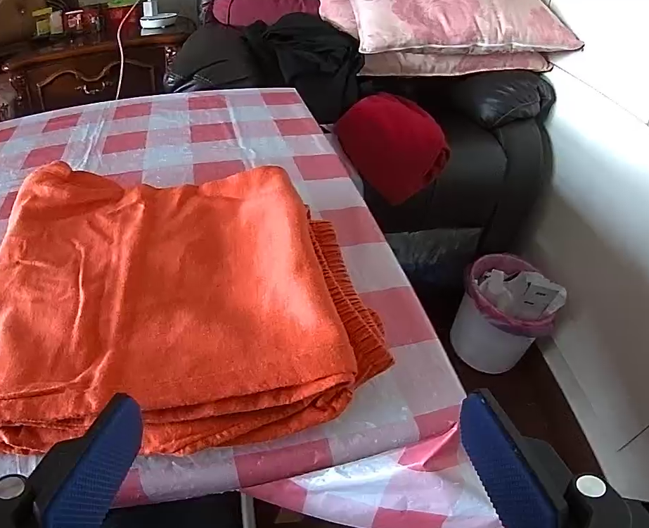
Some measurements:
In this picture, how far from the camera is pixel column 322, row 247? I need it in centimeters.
31.9 centimeters

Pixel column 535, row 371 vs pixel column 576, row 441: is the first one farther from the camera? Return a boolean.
True

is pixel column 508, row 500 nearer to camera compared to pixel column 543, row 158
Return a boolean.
True

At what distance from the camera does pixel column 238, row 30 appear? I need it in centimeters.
96.3 centimeters

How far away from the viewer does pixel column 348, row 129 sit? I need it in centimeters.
76.1 centimeters

